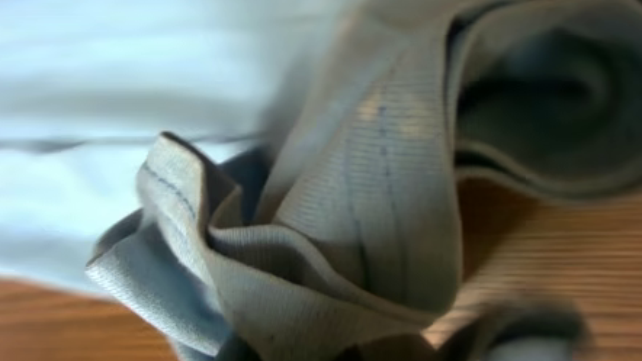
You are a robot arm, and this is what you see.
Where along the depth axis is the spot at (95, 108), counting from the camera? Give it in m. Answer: The spot at (95, 108) appears at a camera distance of 0.213 meters.
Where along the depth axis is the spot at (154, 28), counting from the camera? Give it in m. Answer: The depth of the spot at (154, 28) is 0.188 meters.
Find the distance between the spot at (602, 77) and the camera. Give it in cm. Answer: The spot at (602, 77) appears at a camera distance of 15.3 centimeters.
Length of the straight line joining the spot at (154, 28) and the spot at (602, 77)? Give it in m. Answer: Taking depth into account, the spot at (154, 28) and the spot at (602, 77) are 0.164 meters apart.
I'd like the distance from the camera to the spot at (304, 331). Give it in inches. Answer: From the viewpoint of this photo, the spot at (304, 331) is 3.1 inches away.
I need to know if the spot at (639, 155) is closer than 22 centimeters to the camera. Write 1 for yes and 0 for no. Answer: 1
